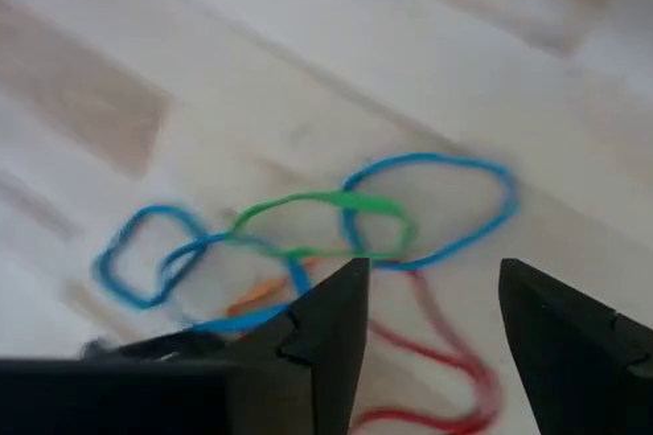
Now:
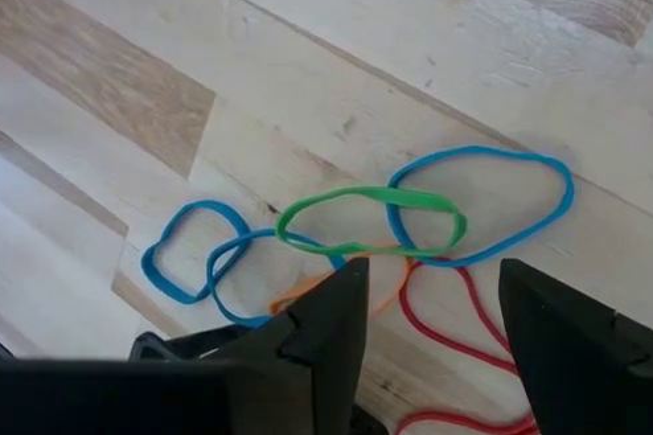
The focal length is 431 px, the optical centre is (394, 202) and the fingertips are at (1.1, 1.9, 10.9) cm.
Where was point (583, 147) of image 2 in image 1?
[524, 154]
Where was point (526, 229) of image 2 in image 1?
[474, 233]
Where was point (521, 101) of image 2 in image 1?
[469, 110]
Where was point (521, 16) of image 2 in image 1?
[469, 30]
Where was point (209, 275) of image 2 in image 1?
[164, 280]
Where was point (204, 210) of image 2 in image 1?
[159, 215]
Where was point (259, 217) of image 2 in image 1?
[214, 221]
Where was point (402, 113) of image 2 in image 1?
[356, 120]
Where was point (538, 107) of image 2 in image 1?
[485, 116]
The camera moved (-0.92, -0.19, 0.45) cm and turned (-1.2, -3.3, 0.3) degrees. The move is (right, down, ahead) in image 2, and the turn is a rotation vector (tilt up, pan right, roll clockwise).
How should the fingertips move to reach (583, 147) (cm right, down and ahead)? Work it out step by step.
In image 1: (524, 154)
Lens distortion: small
Without the rotation = (524, 154) rotated by (1.2, 3.3, -0.3) degrees = (552, 143)
Shift in x = 552 − 583 = -31 px
Pixels from centre = 552 − 394 = 158 px
Depth = (focal length × move right − pixels from centre × move ahead) ÷ shift = (431 × (-0.92) − 158 × 0.45) ÷ (-31) = (-396.52 − 71.1) ÷ (-31) = -467.62 ÷ (-31) = 15.1 cm
Right of the camera = (x − centre x) × depth ÷ focal length = (583 − 394) × 15.1 ÷ 431 = 6.6 cm
Down from the camera = (y − centre y) × depth ÷ focal length = (147 − 202) × 15.1 ÷ 431 = -1.9 cm
Offset = (right, down, depth) − fingertips = (6.6, -1.9, 15.1) − (1.1, 1.9, 10.9) = (5.5, -3.8, 4.2) cm
Between the fingers? no
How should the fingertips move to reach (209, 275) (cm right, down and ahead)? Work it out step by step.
In image 1: (164, 280)
Lens distortion: small, but the point shifts too little to triangulate reliably
Estimated depth ≈ 21.2 cm
Right of the camera = (x − centre x) × depth ÷ focal length = (209 − 394) × 21.2 ÷ 431 = -9.1 cm
Down from the camera = (y − centre y) × depth ÷ focal length = (275 − 202) × 21.2 ÷ 431 = 3.6 cm
Offset = (right, down, depth) − fingertips = (-9.1, 3.6, 21.2) − (1.1, 1.9, 10.9) = (-10.2, 1.7, 10.3) cm
Between the fingers? no
